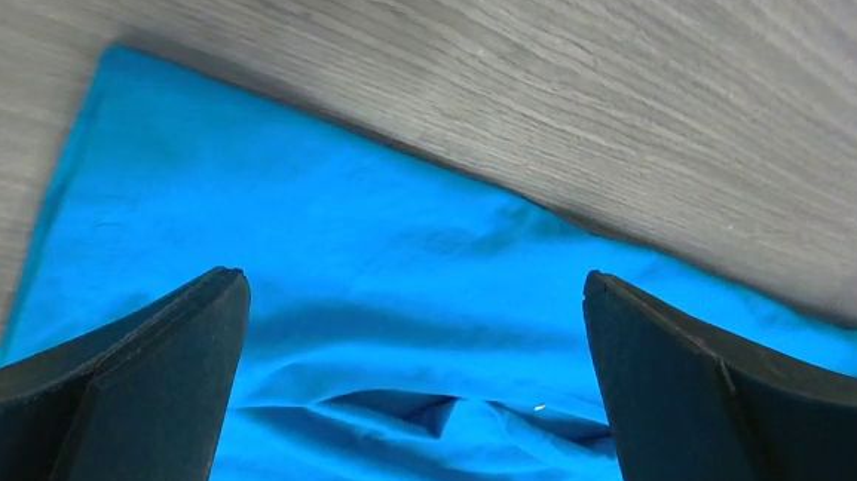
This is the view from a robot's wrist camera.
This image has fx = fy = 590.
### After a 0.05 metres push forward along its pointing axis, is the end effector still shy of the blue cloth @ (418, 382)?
no

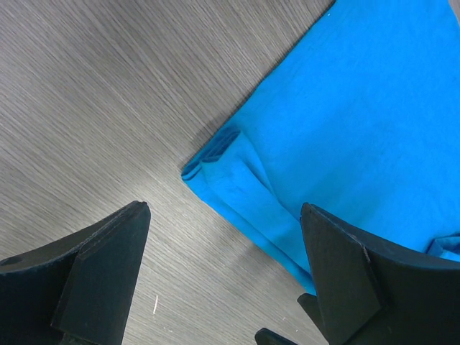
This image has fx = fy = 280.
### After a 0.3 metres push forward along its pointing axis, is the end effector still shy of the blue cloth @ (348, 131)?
no

